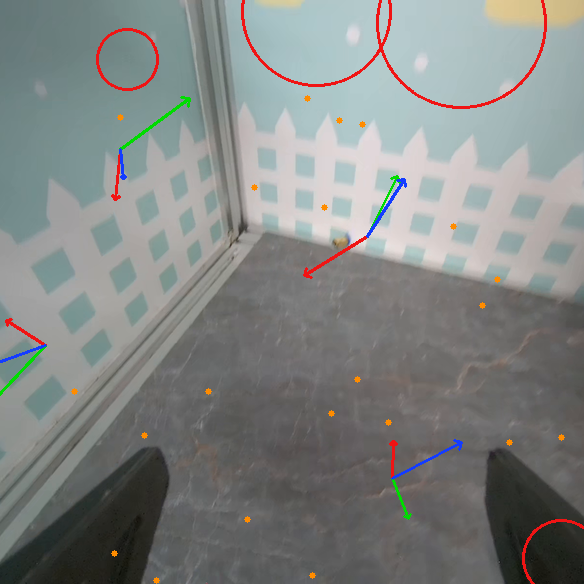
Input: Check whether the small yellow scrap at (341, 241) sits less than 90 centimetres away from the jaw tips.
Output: yep
